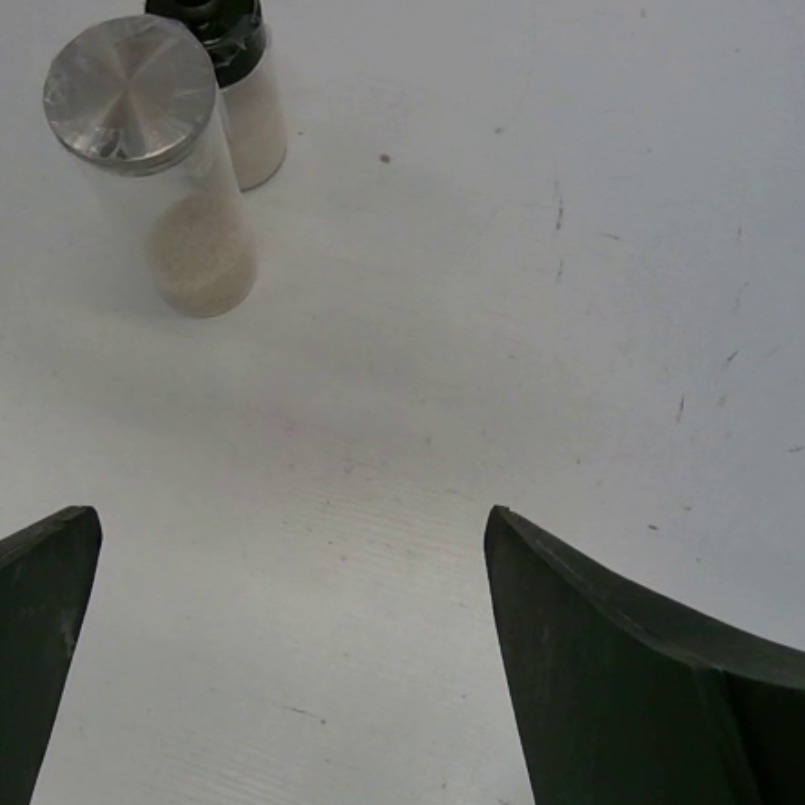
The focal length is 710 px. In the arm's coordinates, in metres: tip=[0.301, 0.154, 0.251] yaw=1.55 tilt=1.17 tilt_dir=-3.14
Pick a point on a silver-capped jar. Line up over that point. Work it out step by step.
Silver-capped jar: pixel (131, 91)
Going straight down, the gripper lands at: (332, 603)
Error right in the image ≈ -0.073 m
Error up in the image ≈ 0.185 m
Image right, in the arm's axes = (cos(yaw), sin(yaw)) = (cos(1.55), sin(1.55)) = (0.021, 1.000)
Image up, in the arm's axes = (-sin(yaw), cos(yaw)) = (-1.000, 0.021)
Move = error right × image right + error up × image up = -0.073 × (0.021, 1.000) + 0.185 × (-1.000, 0.021) = (-0.187, -0.069) m
New position = tip + move = (0.301, 0.154) + (-0.187, -0.069) = (0.114, 0.085) m
Distance to move = √((-0.187)² + (-0.069)²) = 0.199 m
Already lined up (within 0.02 m)? 0.199 ≥ 0.02, so no
